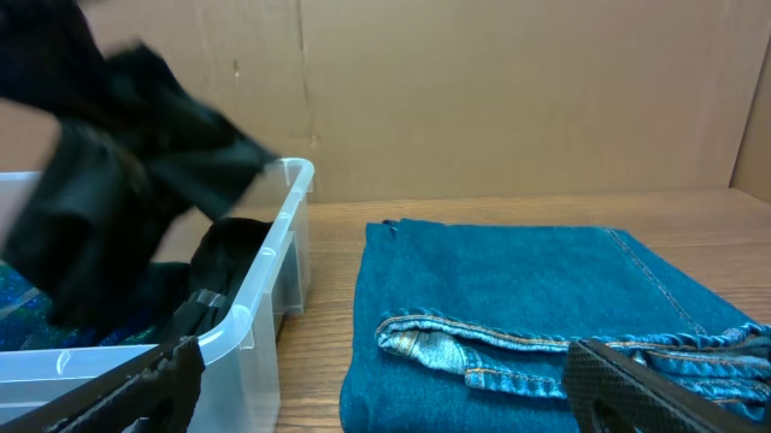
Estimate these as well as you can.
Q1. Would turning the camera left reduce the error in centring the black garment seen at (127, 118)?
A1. yes

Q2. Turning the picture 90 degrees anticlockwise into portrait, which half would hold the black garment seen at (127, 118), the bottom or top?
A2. bottom

